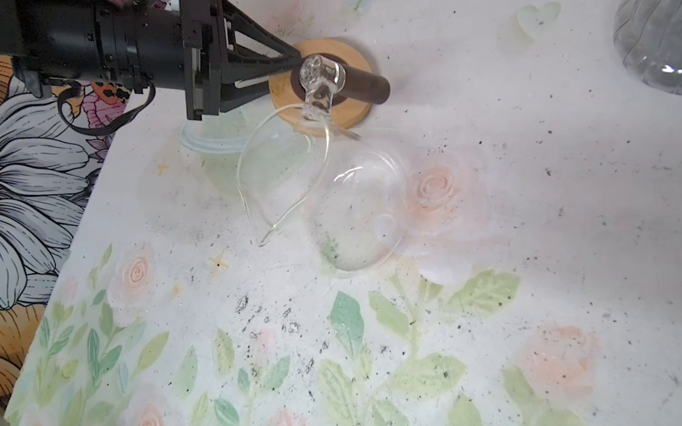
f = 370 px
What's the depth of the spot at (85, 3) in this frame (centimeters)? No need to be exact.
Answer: 30 cm
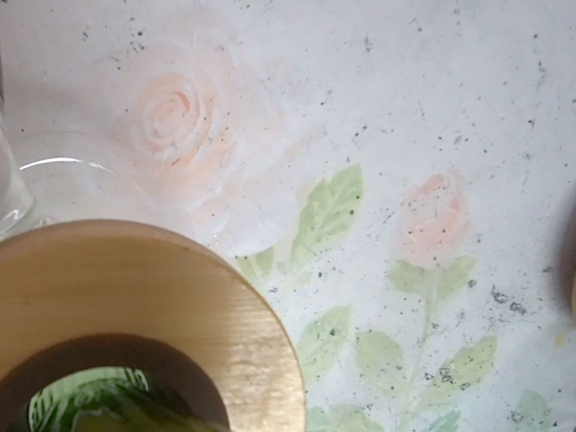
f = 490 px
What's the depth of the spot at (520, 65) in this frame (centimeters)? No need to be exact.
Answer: 29 cm
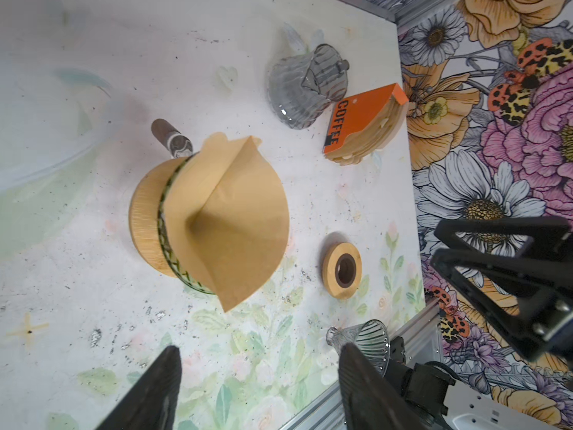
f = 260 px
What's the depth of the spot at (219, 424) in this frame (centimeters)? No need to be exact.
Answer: 36 cm
